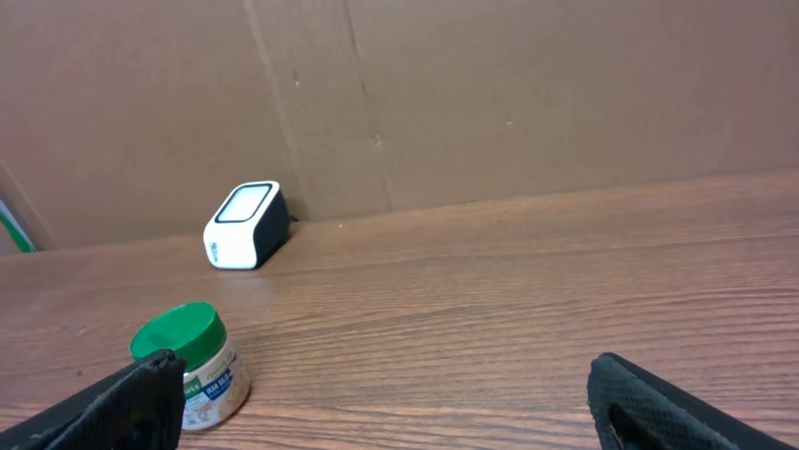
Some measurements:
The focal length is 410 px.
- Sweeping right in the camera image, does the gripper travel toward or away from the jar at (x=187, y=330)?
- away from
- Of two statements, 'the jar at (x=187, y=330) is left of the centre' and 'the jar at (x=187, y=330) is right of the centre', which is true, the second or the first?
- the first
